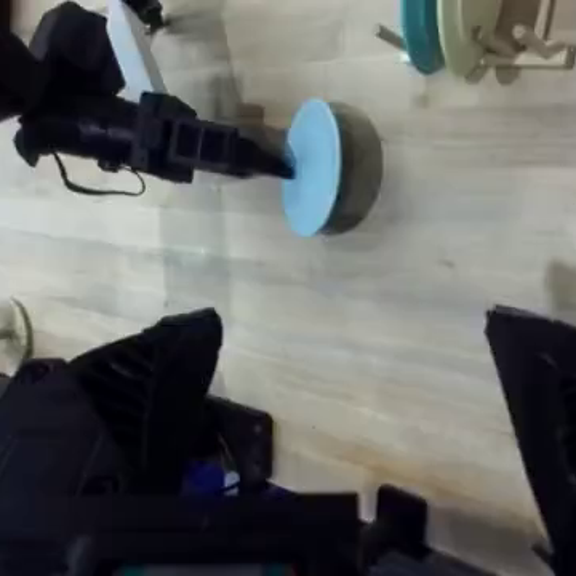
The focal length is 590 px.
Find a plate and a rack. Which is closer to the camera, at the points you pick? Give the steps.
Plate: pixel (309, 165), depth ≈ 50.0 cm
Rack: pixel (490, 32), depth ≈ 37.7 cm
Depths: 37.7 < 50.0
Closer to the camera: rack
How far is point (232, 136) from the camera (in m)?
0.48
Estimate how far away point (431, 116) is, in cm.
45.6
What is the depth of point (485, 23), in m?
0.37
